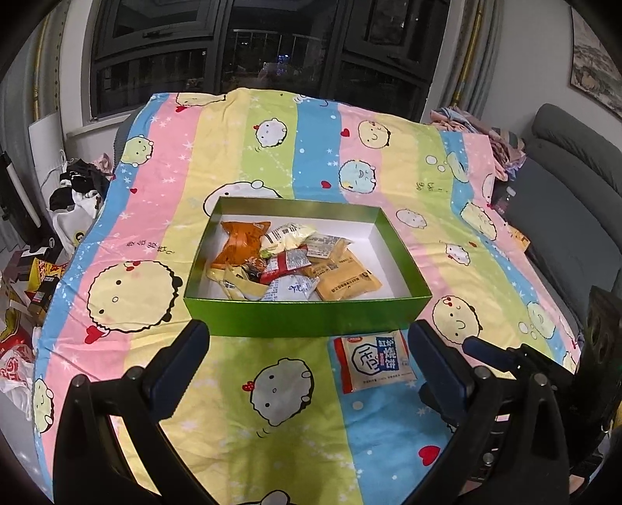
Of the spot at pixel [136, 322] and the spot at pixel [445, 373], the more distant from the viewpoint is the spot at pixel [136, 322].
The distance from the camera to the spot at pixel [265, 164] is 51 cm.
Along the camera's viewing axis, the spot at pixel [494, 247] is 54 cm out.
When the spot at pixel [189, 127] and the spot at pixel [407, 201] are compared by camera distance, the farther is the spot at pixel [407, 201].
